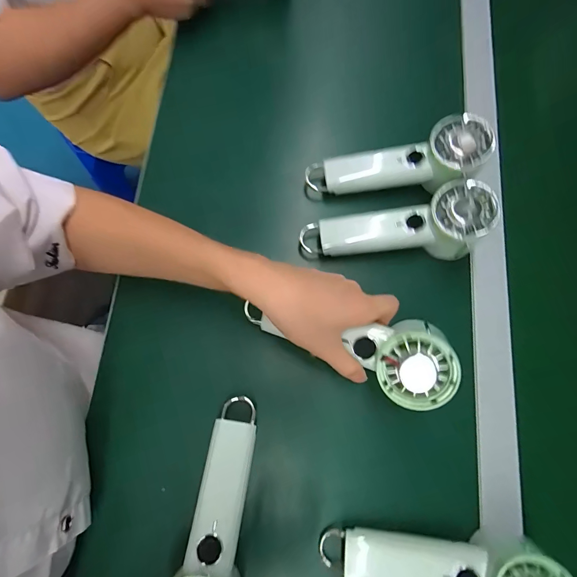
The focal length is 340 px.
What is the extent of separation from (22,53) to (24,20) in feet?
0.12

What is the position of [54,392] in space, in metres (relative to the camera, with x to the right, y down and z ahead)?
(-0.175, 0.078, 0.252)

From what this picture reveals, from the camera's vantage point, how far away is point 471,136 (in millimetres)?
347

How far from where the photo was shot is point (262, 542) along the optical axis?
0.35 meters

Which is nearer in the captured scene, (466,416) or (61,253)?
(61,253)

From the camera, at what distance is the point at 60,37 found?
16.48 inches

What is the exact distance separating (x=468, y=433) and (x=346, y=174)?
0.32 meters

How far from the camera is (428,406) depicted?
0.28 meters

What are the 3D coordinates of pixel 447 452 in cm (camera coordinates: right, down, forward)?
(17.0, 17.6, 36.0)

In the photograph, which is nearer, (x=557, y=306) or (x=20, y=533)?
(x=20, y=533)

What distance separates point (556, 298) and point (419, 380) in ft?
2.57

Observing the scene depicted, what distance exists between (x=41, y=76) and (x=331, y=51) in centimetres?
58.0

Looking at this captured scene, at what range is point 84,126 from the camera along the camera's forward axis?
0.65 metres

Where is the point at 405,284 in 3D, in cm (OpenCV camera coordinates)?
(14.8, -0.5, 42.7)

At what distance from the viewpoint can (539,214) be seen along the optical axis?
86.2 centimetres

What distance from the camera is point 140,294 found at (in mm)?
376

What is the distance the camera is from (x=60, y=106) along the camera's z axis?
0.60 metres

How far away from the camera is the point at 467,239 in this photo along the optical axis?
1.082 feet

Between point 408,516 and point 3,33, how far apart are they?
27.49 inches

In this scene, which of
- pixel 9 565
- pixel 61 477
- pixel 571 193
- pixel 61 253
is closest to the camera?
pixel 9 565

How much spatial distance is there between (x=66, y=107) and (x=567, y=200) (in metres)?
1.09

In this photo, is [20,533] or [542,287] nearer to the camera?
[20,533]

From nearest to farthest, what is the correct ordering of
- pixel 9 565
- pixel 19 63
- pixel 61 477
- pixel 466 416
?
pixel 9 565 → pixel 61 477 → pixel 466 416 → pixel 19 63
